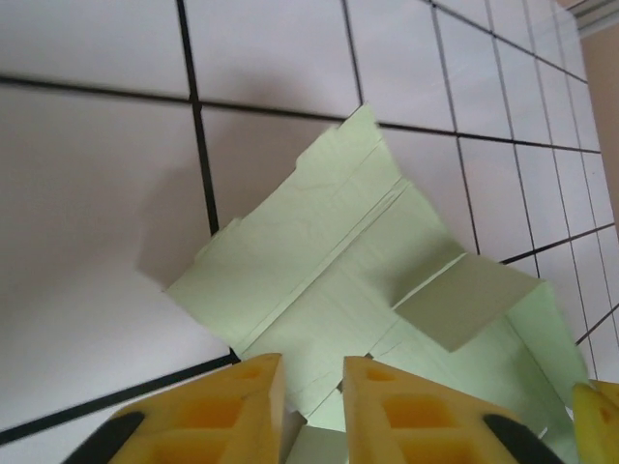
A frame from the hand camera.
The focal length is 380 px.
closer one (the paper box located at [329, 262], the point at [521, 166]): The paper box located at [329, 262].
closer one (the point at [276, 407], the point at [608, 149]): The point at [276, 407].
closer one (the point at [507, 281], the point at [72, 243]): The point at [72, 243].
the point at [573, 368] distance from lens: 176 mm.
